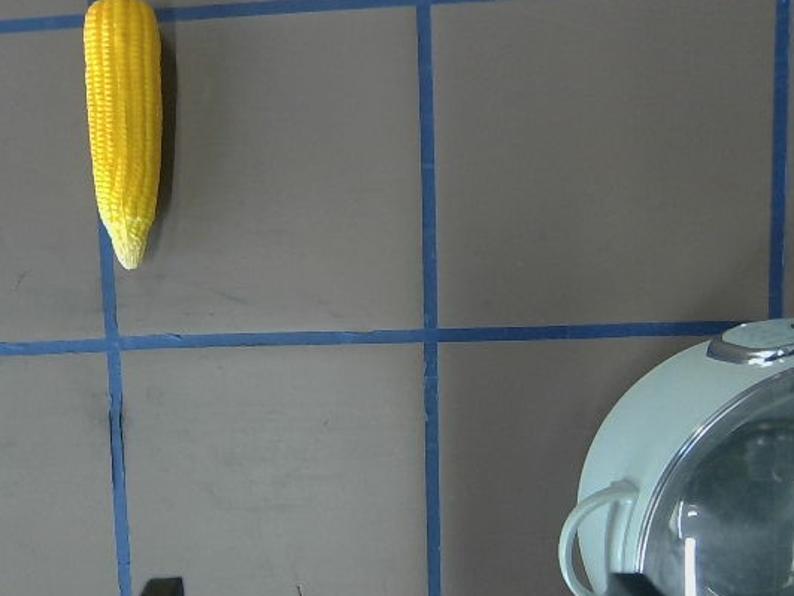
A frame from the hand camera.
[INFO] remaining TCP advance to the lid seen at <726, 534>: 0.264 m
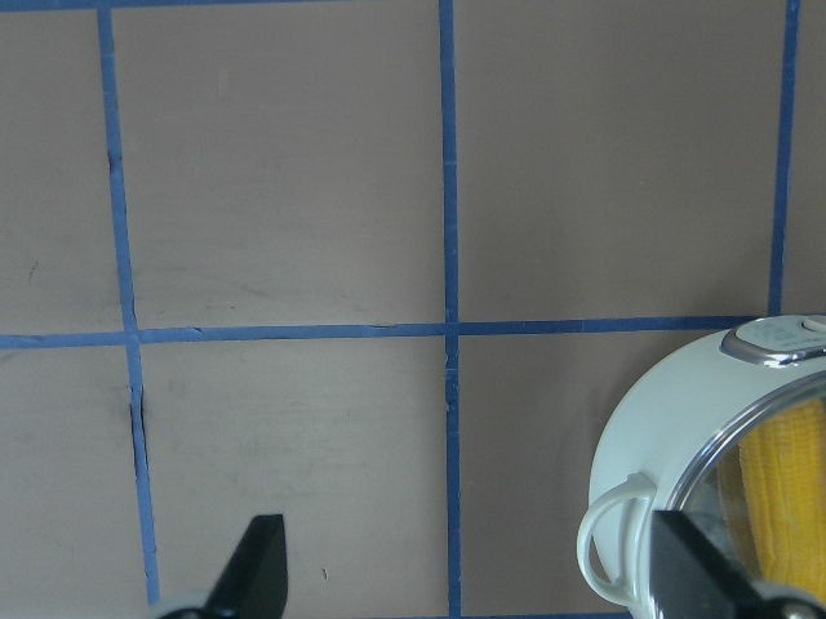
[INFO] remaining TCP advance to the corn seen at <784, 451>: 0.196 m
